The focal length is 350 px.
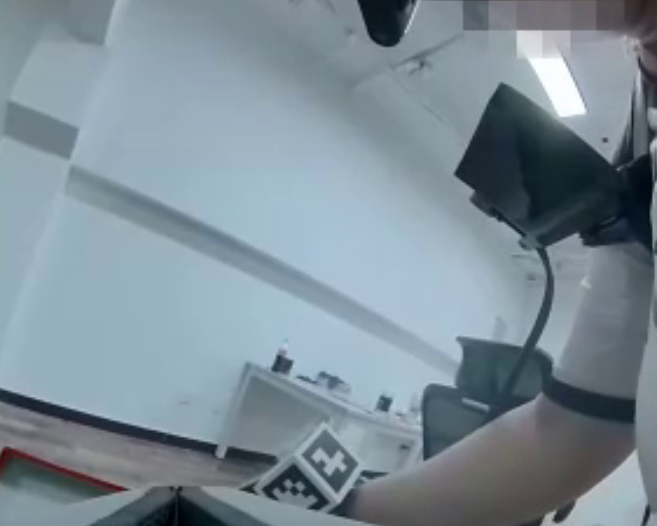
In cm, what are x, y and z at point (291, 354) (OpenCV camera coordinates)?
(-26.1, 69.4, 270.3)

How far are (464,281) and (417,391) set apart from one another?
127.0 centimetres

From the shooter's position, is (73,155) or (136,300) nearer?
(73,155)

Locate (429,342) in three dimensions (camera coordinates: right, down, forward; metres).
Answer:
(1.028, 0.765, 3.729)

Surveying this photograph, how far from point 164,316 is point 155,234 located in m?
0.531

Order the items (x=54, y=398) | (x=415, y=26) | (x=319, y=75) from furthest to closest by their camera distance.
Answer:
1. (x=319, y=75)
2. (x=415, y=26)
3. (x=54, y=398)

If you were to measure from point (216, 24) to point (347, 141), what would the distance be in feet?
4.275

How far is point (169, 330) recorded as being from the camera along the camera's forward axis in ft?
6.746

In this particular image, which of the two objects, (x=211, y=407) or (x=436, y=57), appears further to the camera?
(x=436, y=57)

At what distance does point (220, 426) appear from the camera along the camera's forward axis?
7.558 feet

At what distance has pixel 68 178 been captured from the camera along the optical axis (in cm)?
165.0

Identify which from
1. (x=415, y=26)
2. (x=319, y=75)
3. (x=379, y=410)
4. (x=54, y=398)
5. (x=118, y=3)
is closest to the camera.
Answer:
(x=118, y=3)

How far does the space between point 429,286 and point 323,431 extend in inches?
136.28

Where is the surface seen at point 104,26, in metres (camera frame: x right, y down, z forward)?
(-0.991, -1.269, 1.413)

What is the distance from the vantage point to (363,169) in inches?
120.19

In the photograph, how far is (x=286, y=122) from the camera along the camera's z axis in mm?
2550

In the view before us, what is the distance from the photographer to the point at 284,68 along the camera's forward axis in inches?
100.76

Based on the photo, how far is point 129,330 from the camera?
6.157 ft

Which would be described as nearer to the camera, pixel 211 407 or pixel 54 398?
pixel 54 398

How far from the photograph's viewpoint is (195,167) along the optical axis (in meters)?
2.078

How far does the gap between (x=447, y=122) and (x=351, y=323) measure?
1901 mm

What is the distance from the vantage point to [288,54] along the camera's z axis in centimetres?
259.8

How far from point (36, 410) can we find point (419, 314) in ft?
10.919
